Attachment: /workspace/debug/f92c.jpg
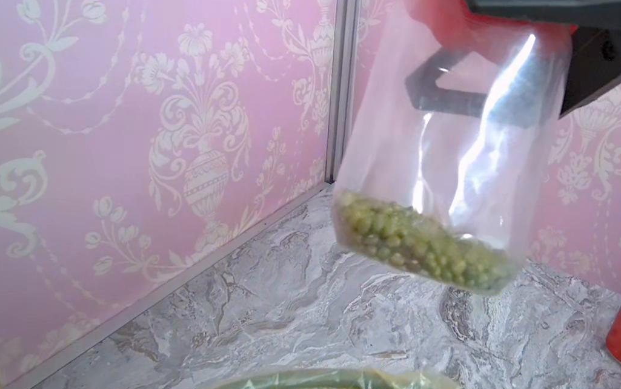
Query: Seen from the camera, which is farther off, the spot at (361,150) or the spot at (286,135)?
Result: The spot at (286,135)
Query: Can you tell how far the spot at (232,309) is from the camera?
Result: 0.605 metres
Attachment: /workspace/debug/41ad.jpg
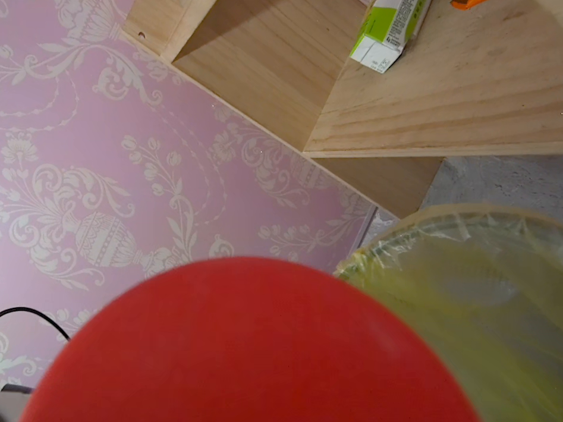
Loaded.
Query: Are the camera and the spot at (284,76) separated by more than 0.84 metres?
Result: No
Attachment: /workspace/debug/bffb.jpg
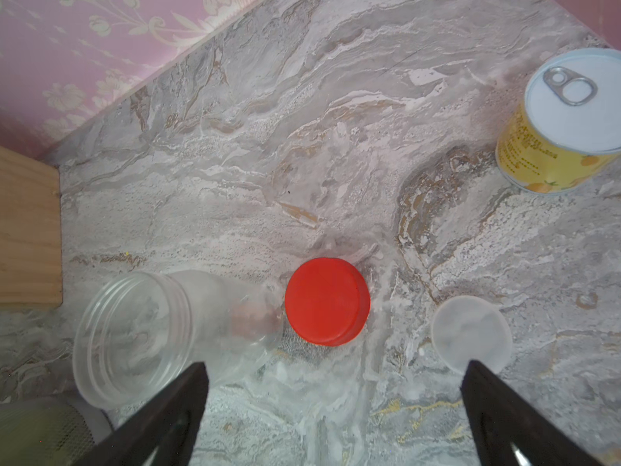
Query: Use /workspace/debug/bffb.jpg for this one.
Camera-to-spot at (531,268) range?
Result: 0.194 metres
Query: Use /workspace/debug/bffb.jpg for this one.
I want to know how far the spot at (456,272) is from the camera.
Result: 0.212 metres
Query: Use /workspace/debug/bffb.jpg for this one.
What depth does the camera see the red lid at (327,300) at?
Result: 0.212 metres
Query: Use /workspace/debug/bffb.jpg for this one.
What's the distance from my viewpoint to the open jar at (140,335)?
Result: 0.152 metres
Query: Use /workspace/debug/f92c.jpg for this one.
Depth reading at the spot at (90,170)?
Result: 0.532 metres
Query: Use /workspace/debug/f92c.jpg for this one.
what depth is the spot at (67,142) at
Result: 0.502 metres
